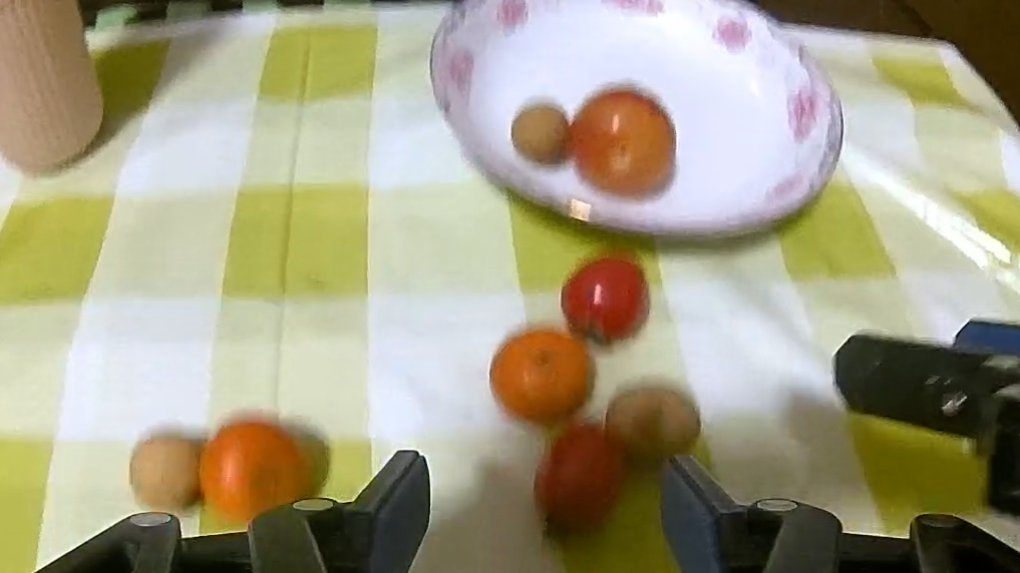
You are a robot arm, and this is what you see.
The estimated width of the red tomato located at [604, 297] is 3 cm.
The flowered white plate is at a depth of 36 cm.
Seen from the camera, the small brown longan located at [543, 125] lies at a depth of 30 cm.
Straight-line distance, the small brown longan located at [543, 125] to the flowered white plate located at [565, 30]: 10 cm.
